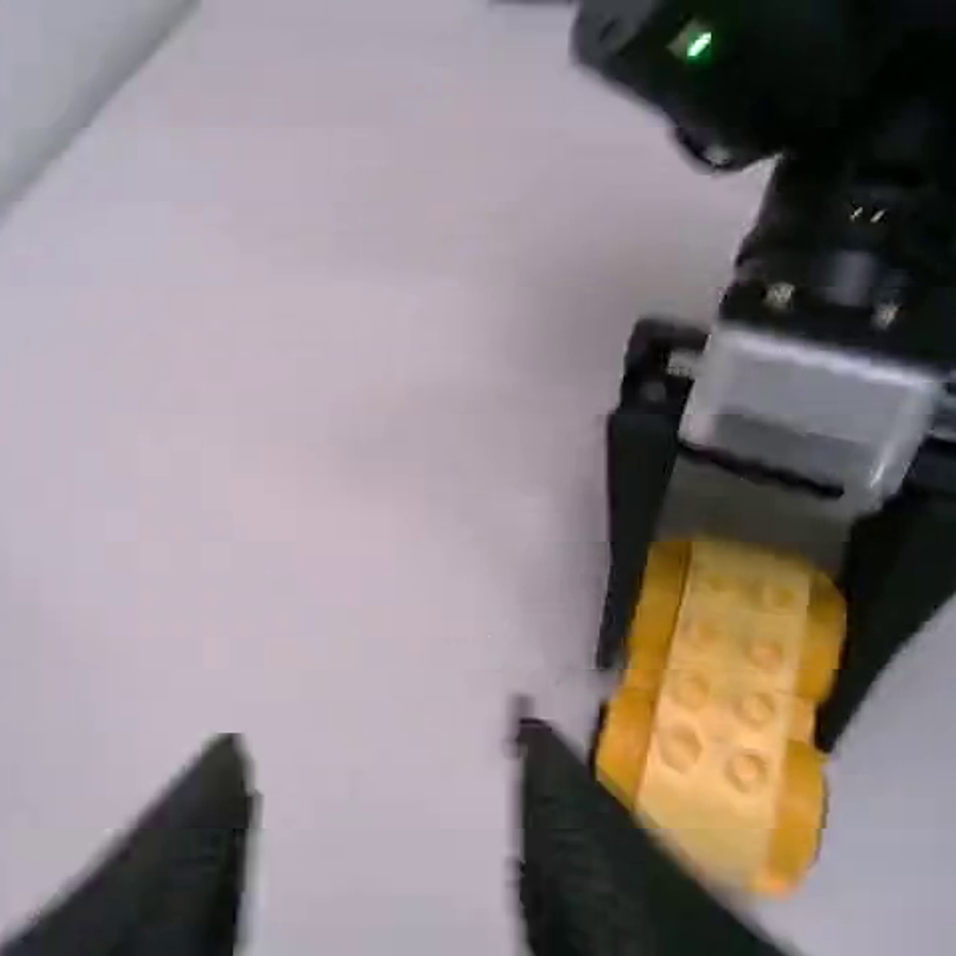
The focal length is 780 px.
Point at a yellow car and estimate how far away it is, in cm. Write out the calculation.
Location: (725, 700)
Edge pixels: (608, 699), (813, 730)
Size in pixels = sqrt((813 - 608)^2 + (730 - 699)^2) = 207 px
Actual size ≈ 5.5 cm
Depth = focal length * actual size / size in pixels = 780 * 5.5 / 207 = 20.7 cm
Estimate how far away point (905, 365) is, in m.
0.139
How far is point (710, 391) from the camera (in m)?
0.156
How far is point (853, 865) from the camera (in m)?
0.212
